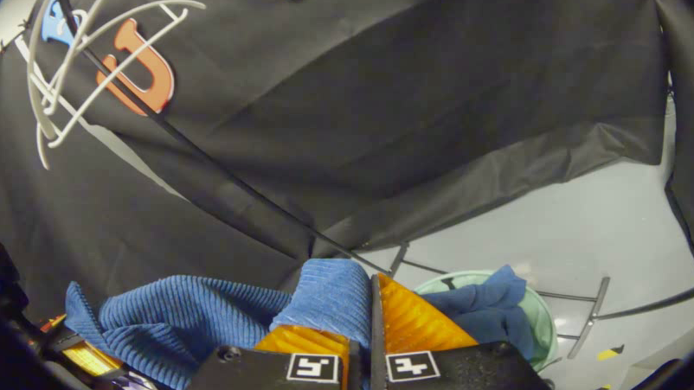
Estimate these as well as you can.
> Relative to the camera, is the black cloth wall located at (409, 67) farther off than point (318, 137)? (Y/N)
N
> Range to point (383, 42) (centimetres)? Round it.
Point (383, 42) appears at a camera distance of 56 cm.
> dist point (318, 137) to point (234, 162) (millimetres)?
The Euclidean distance from point (318, 137) to point (234, 162) measures 311 mm.
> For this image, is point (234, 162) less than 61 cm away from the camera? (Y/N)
N
